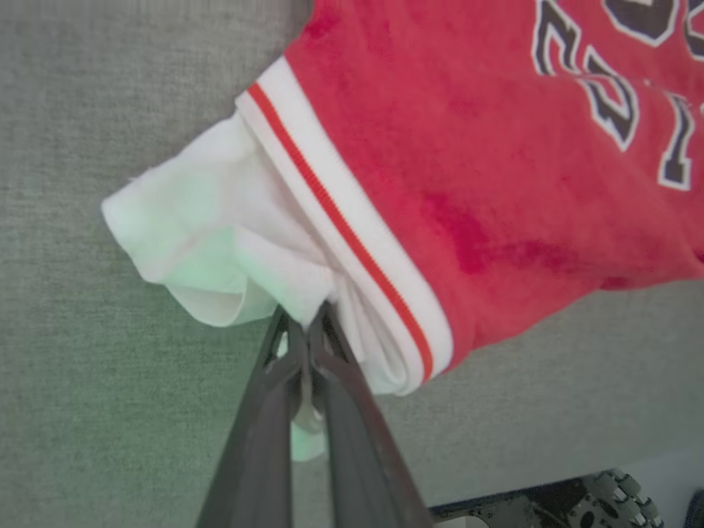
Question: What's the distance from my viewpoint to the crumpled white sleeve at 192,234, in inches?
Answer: 4

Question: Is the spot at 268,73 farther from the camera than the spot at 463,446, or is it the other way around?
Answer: spot at 463,446

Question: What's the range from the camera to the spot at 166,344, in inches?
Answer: 4

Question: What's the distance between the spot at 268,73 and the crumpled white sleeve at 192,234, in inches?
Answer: 2

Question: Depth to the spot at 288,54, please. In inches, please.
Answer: 4

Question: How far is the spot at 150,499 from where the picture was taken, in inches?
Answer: 5

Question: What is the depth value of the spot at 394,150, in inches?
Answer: 5

